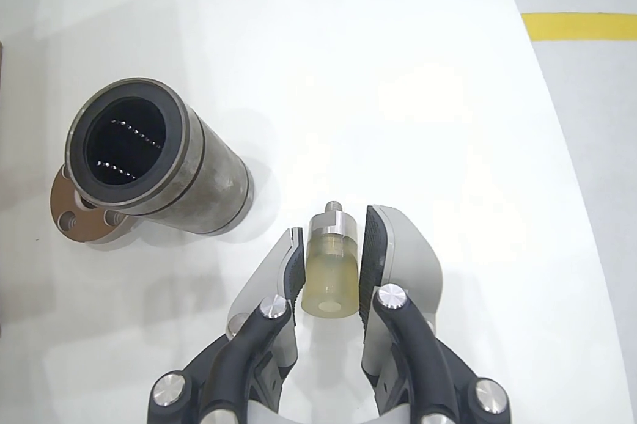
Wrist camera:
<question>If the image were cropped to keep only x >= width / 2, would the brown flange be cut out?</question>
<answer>Yes.</answer>
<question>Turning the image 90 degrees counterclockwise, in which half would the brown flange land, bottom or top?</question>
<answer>Bottom.</answer>
